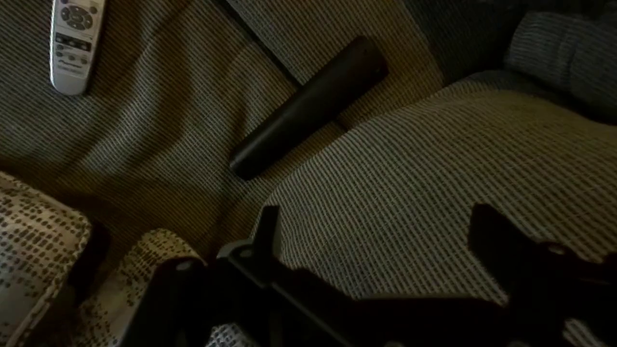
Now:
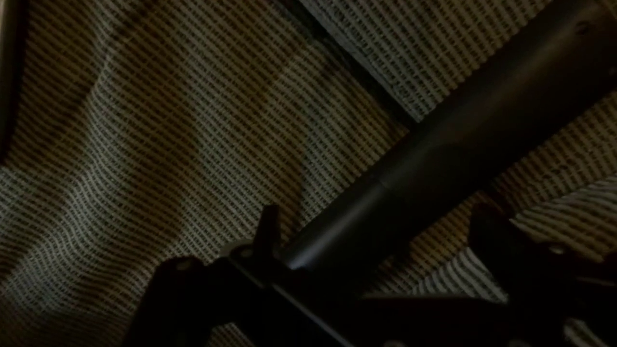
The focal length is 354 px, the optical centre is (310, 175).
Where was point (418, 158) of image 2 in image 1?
[299, 103]
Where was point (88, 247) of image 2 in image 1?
[135, 140]
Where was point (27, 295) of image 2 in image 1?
[98, 165]
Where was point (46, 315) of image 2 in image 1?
[107, 177]
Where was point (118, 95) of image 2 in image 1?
[153, 62]
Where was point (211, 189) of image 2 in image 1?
[199, 114]
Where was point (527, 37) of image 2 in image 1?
[345, 51]
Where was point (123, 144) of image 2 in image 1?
[155, 87]
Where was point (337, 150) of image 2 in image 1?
[263, 97]
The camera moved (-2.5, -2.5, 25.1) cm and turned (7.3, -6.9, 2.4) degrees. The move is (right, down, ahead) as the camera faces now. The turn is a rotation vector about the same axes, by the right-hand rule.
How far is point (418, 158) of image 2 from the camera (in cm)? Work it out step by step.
Match in image 1: (299, 103)
Lens distortion: small
With the camera's turn undone = (299, 103) rotated by (-7.3, 6.9, -2.4) degrees = (340, 149)
Disparity in x = 340 - 418 = -78 px
Pixels from centre = 340 - 310 = 30 px
Depth = (focal length * move right - pixels from centre * move ahead) / disparity = (354 * (-2.5) - 30 * 25.1) / (-78) = (-885 - 753) / (-78) = -1638 / (-78) = 21.0 cm
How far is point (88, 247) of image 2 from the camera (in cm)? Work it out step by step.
Match in image 1: (135, 140)
Lens distortion: small
With the camera's turn undone = (135, 140) rotated by (-7.3, 6.9, -2.4) degrees = (185, 192)
Disparity in x = 185 - 88 = 97 px
Pixels from centre = 185 - 310 = -125 px
Depth = (focal length * move right - pixels from centre * move ahead) / disparity = (354 * (-2.5) - (-125) * 25.1) / 97 = (-885 - (-3137.5)) / 97 = 2252.5 / 97 = 23.2 cm
